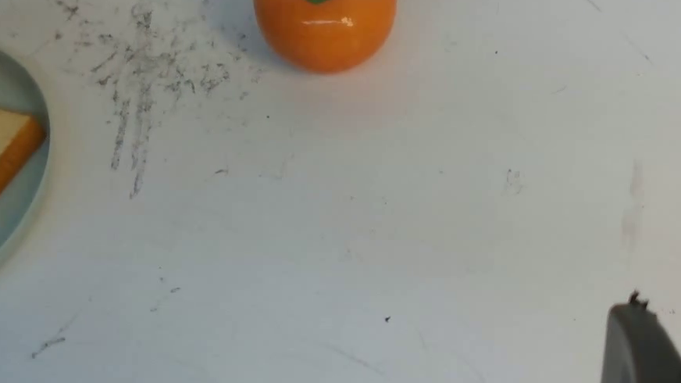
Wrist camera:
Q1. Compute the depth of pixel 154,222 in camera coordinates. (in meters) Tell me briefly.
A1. Somewhere near 0.396 m.

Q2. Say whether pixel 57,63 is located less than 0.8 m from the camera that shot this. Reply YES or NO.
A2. YES

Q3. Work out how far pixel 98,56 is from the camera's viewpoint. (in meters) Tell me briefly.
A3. Around 0.459 m.

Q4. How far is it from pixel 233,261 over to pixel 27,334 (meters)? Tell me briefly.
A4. About 0.105 m, straight-line.

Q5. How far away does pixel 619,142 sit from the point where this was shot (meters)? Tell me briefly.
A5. Looks like 0.402 m.

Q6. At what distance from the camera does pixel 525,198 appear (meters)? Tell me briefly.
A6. Pixel 525,198 sits about 0.387 m away.

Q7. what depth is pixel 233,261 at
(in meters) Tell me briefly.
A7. It's about 0.380 m away.

